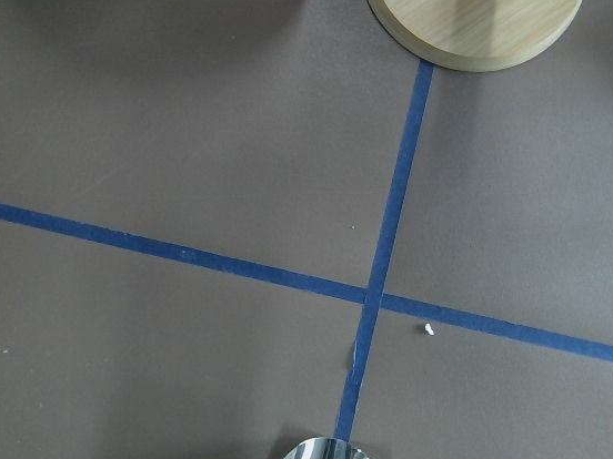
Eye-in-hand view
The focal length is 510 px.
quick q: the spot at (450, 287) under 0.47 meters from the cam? yes
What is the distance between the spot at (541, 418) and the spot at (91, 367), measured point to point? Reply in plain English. About 0.280 meters.
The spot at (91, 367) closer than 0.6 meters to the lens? yes
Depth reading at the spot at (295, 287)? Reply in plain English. Its depth is about 0.323 meters.
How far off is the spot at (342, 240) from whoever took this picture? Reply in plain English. I'd say 0.325 meters.
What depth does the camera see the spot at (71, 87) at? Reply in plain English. About 0.327 meters from the camera.
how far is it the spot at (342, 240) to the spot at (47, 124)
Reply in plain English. I'd say 0.201 meters.
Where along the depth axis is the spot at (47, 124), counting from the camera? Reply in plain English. Close to 0.325 meters.
